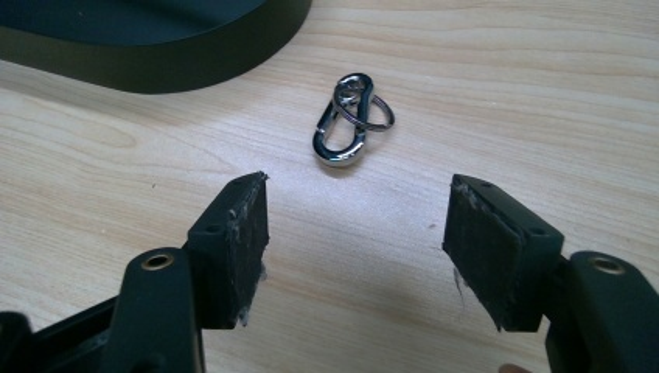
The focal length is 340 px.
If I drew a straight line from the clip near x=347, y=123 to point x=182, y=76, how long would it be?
7.9 cm

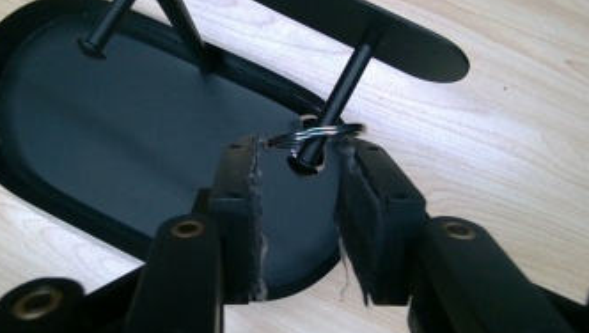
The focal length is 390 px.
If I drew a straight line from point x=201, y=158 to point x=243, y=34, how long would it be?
10.3 cm

